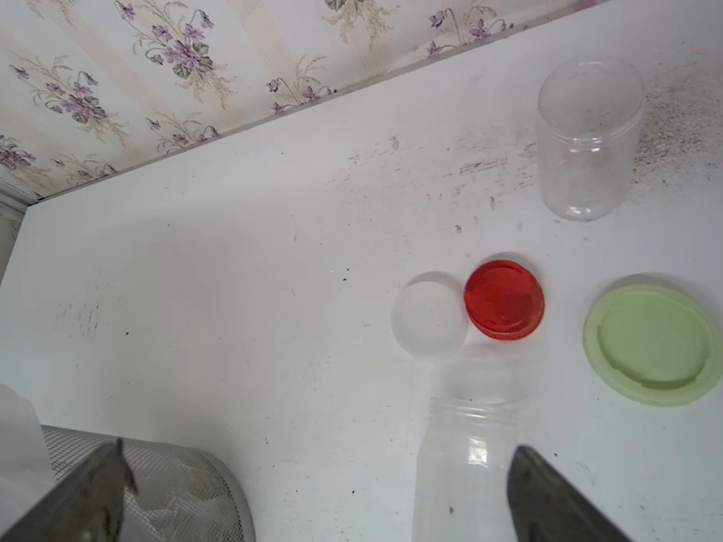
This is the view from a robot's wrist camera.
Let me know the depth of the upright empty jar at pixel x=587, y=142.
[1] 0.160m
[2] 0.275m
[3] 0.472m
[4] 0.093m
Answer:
2
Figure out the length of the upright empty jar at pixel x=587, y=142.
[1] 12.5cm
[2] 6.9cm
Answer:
1
